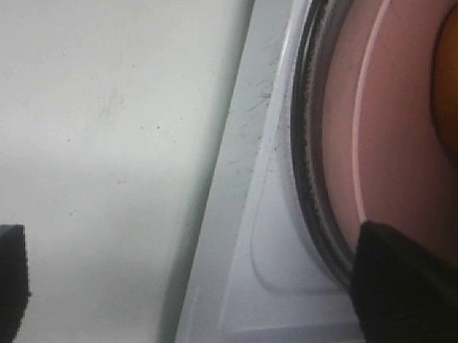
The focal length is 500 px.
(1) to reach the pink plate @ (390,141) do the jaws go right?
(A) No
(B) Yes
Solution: (B) Yes
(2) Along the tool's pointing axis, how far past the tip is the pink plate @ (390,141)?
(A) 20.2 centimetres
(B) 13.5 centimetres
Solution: (B) 13.5 centimetres
